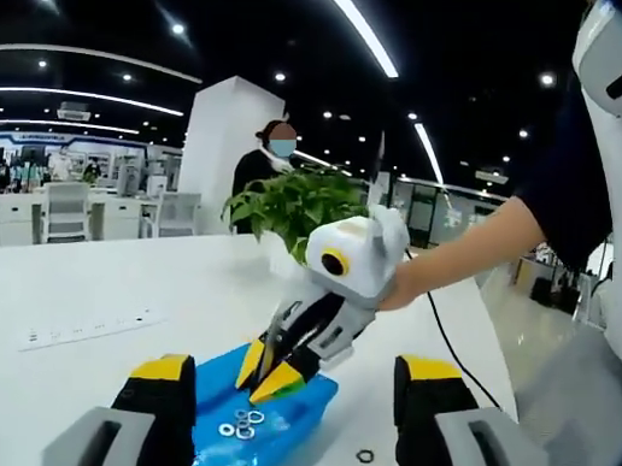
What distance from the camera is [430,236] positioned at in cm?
516.5

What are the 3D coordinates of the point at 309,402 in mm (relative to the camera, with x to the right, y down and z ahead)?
(1, 188, 237)

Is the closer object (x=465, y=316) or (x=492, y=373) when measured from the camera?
(x=492, y=373)

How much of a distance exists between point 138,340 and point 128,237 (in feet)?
7.80

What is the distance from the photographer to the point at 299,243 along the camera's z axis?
2.100 feet

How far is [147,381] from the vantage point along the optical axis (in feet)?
0.21

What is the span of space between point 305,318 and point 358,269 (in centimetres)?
7.3

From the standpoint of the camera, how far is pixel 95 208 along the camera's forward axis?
1.83m

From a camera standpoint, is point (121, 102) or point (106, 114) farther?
point (106, 114)

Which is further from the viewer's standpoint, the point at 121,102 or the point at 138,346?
the point at 121,102

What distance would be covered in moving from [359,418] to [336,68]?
11.825ft

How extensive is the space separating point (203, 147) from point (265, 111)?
1.07 m

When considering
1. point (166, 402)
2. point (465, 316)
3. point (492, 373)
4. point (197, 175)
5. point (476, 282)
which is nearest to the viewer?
point (166, 402)

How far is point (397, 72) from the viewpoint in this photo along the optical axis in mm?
2277

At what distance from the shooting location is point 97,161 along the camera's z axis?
402.2cm

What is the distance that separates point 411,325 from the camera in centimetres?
51.6

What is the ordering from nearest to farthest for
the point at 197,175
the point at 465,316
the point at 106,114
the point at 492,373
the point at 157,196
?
the point at 492,373 → the point at 465,316 → the point at 157,196 → the point at 197,175 → the point at 106,114

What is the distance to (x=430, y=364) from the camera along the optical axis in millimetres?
91

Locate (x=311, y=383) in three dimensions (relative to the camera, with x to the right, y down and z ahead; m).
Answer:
(0.003, 0.161, 0.239)

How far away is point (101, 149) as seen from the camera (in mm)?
4067

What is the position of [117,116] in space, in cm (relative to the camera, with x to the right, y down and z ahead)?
(-421.6, -268.8, 399.5)

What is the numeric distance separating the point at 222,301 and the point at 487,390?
1.737 feet

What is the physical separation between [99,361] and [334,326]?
298 millimetres
